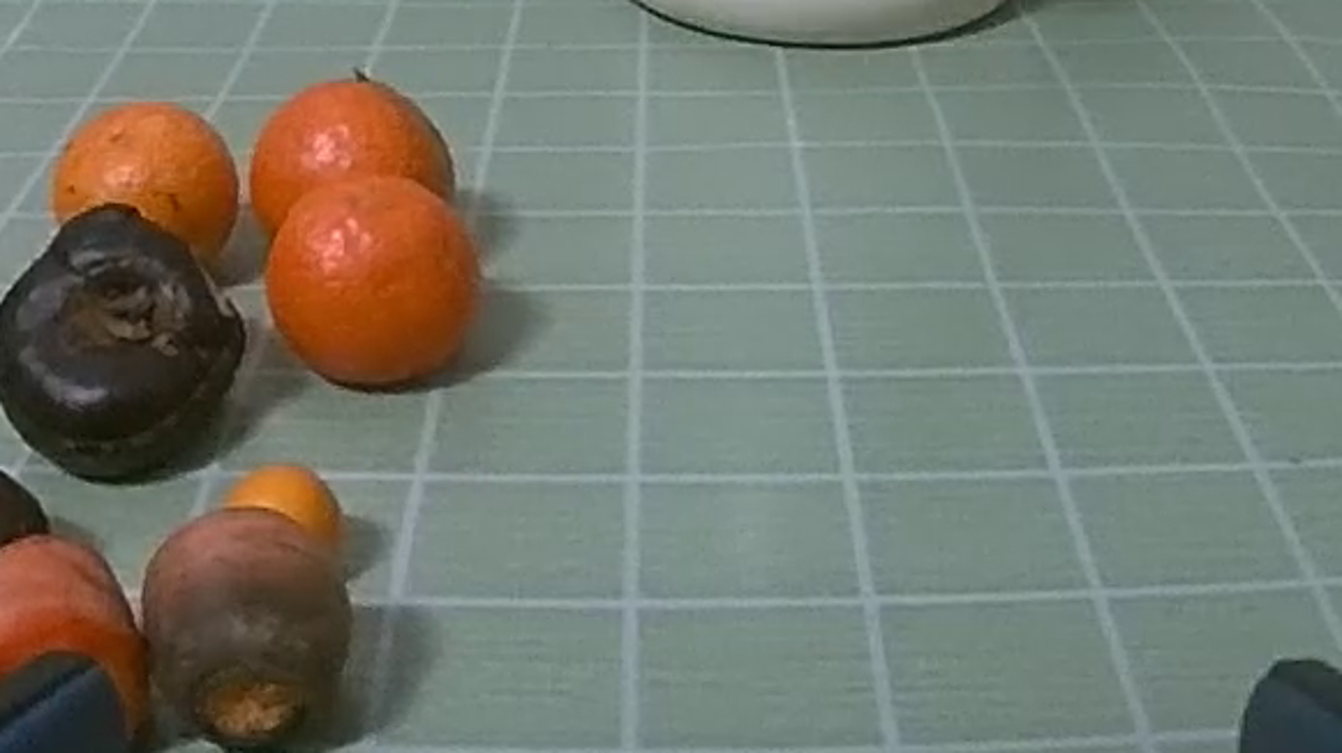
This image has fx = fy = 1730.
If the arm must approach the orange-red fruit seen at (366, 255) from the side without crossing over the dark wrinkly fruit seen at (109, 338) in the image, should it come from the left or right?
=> Right
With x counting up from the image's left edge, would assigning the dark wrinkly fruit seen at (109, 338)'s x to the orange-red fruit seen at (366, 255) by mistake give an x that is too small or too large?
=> Too small
